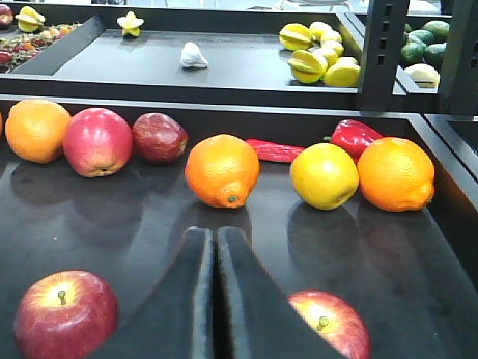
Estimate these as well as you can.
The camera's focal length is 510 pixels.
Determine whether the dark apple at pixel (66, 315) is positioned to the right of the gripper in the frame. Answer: Nope
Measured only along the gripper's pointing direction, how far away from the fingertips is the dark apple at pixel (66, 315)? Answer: Approx. 21 cm.
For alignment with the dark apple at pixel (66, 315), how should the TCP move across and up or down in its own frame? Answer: Left by 11 cm / down by 19 cm.
